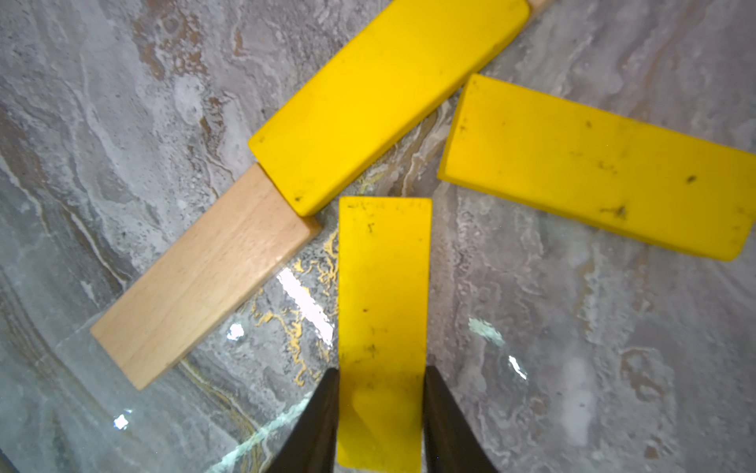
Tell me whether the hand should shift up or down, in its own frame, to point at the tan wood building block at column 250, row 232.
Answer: Up
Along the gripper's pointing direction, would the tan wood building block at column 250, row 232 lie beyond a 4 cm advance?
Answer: Nope
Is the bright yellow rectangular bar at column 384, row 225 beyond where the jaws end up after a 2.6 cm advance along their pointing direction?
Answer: Nope
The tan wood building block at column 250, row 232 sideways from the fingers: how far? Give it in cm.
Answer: 4.4 cm to the left
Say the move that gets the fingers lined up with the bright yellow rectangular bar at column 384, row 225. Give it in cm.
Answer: 0.1 cm to the right, 5.2 cm up
